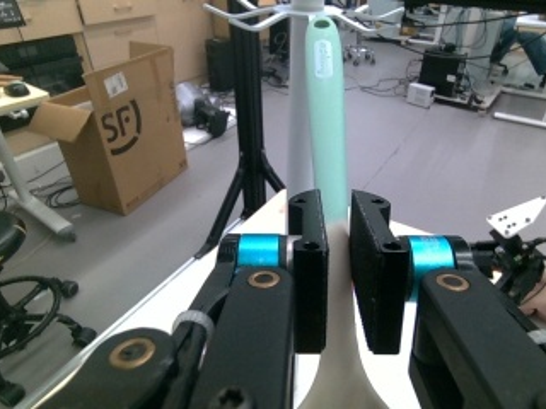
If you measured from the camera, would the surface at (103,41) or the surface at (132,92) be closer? surface at (132,92)
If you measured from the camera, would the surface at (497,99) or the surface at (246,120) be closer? surface at (246,120)
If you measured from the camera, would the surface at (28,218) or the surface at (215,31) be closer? surface at (28,218)
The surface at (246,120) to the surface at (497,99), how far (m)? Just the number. 2.68
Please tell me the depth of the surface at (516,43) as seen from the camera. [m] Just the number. 3.32
